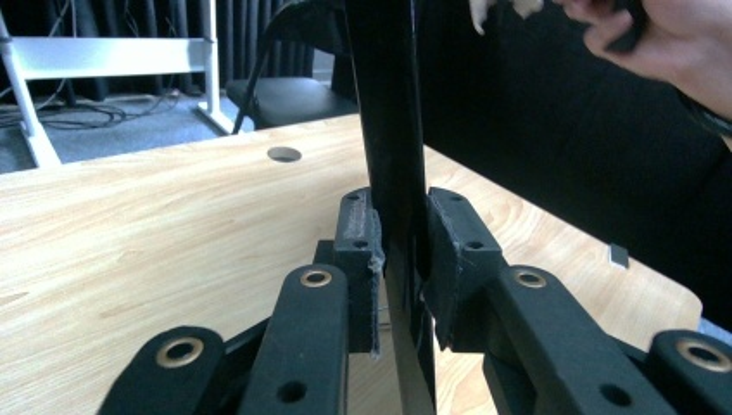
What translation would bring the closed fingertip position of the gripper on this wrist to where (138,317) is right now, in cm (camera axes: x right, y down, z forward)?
(-18.6, 7.7, 17.6)

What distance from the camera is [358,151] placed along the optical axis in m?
0.605

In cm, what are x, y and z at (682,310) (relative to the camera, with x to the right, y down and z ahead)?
(35.8, 11.5, 42.0)

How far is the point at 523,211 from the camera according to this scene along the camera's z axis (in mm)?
544

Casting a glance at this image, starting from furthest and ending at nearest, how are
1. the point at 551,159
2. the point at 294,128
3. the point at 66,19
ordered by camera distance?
the point at 66,19 → the point at 551,159 → the point at 294,128

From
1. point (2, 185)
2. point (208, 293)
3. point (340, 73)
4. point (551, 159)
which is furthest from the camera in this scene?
point (340, 73)

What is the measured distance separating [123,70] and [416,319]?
195.7 cm

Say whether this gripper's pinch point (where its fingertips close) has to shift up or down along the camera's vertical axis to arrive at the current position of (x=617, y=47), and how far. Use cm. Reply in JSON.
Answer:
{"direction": "up", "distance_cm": 13.6}

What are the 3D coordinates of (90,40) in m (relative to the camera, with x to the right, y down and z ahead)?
(-1.096, -0.666, 1.478)

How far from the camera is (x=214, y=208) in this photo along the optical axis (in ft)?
1.366

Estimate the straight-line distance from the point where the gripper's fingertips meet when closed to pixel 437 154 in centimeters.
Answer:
55.9

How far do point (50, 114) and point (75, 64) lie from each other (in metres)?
0.357

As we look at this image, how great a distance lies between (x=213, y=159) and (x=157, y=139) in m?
1.420

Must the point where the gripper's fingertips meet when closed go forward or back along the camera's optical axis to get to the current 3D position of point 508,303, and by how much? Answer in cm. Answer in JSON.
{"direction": "back", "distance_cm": 4.7}

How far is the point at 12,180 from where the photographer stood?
39.5cm

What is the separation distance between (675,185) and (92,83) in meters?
2.325

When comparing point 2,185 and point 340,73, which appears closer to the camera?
point 2,185

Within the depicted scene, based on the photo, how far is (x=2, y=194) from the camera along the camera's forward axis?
14.73 inches

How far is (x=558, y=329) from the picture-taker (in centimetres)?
5.8

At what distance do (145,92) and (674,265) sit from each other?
2.359 meters

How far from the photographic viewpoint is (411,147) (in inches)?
3.29

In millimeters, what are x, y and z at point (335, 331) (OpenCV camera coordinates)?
(-5, 19, 58)

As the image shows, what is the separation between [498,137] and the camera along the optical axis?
1.377 m

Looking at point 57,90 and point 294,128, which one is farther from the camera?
point 57,90

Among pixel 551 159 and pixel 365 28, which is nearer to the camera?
pixel 365 28

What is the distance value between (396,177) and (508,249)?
1.347ft

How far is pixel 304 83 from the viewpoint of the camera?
4.361 feet
